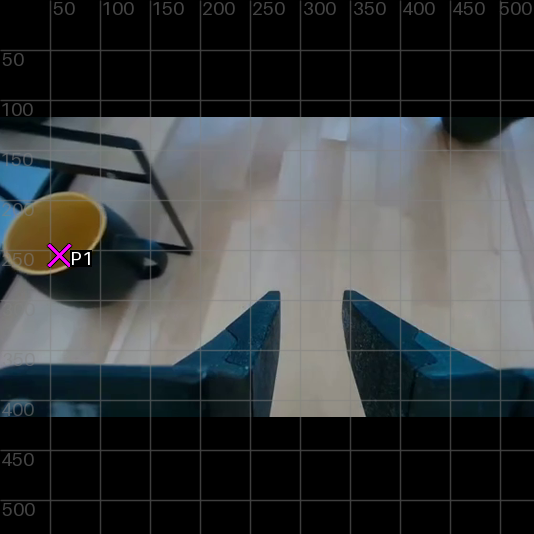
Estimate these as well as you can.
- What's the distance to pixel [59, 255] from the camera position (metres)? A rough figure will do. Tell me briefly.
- That's 0.32 metres.
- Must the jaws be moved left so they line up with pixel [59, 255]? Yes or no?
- yes
